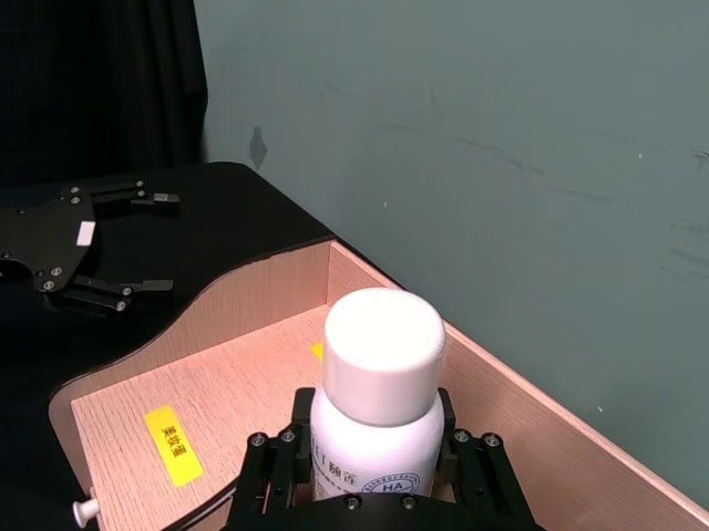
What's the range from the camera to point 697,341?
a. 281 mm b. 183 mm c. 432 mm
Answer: a
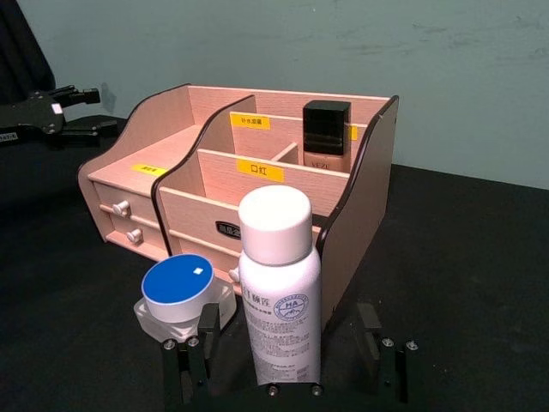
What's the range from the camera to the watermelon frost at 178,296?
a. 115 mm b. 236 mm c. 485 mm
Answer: b
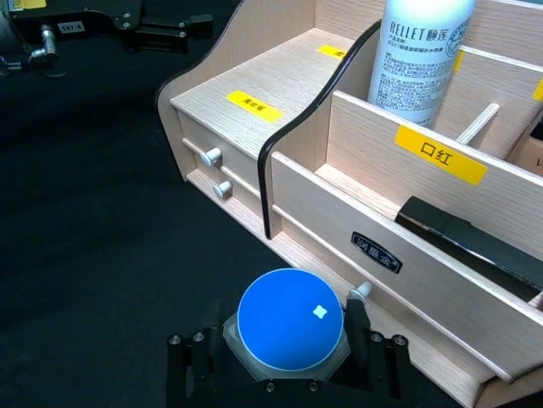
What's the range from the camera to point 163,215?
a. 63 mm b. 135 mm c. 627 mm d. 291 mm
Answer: d
